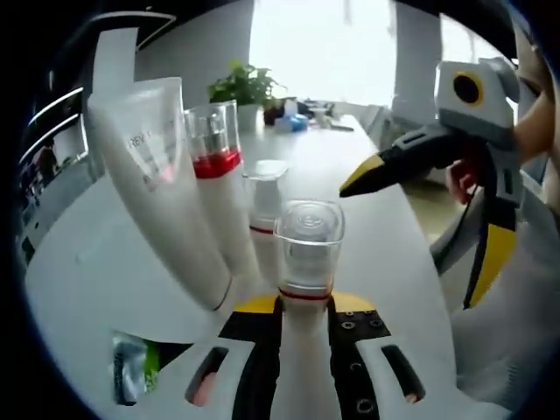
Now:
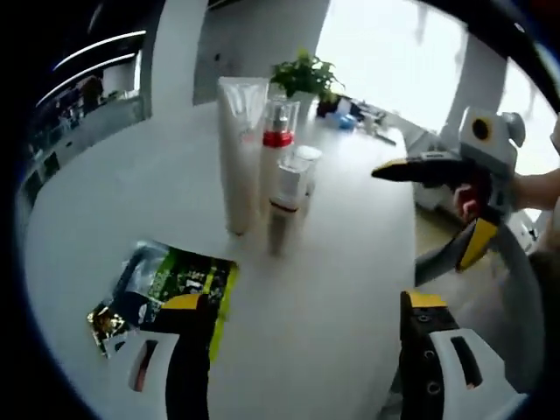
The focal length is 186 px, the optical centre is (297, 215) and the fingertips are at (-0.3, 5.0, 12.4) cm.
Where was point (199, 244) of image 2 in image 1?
[175, 329]
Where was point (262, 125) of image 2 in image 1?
[187, 151]
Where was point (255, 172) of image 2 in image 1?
[199, 222]
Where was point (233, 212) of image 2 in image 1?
[192, 287]
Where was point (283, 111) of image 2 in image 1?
[215, 119]
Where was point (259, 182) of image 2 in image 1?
[211, 232]
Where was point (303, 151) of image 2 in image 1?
[261, 169]
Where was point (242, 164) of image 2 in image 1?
[169, 221]
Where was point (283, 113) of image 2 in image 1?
[214, 122]
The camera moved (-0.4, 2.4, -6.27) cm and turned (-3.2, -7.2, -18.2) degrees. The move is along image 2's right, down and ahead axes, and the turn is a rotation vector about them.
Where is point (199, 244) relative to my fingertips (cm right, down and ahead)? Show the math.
Same point in image 1: (175, 329)
Lens distortion: too large to triangulate
Estimated depth ~ 21.0 cm
Right of the camera ~ -12.6 cm
Down from the camera ~ 3.7 cm
From the fingertips = (right, down, depth) - fingertips = (-12.6, 3.7, 21.0) - (-0.3, 5.0, 12.4) = (-12.3, -1.3, 8.6) cm
If I closed now, would that point be between the fingertips? no
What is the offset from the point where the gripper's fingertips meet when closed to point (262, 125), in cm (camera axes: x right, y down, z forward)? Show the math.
Same point in image 1: (187, 151)
Lens distortion: too large to triangulate
Estimated depth ~ 15.1 cm
Right of the camera ~ -3.2 cm
Down from the camera ~ -8.1 cm
From the fingertips = (right, down, depth) - fingertips = (-3.2, -8.1, 15.1) - (-0.3, 5.0, 12.4) = (-2.9, -13.1, 2.7) cm
If I closed now, would that point be between the fingertips? no
